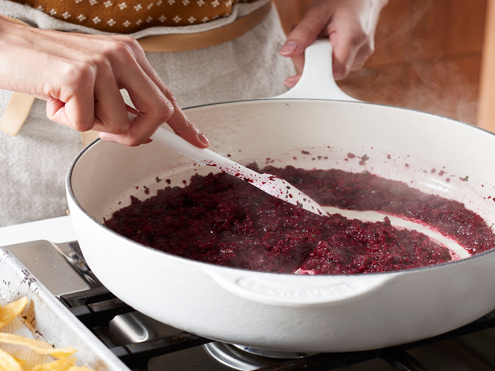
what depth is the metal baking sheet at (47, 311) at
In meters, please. It's 0.421 meters away.
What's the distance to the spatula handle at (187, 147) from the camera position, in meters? About 0.570 meters from the camera.
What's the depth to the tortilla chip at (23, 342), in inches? Roughly 15.6 inches.
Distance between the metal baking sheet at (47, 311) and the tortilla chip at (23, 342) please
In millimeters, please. Around 30 millimeters, point to point.
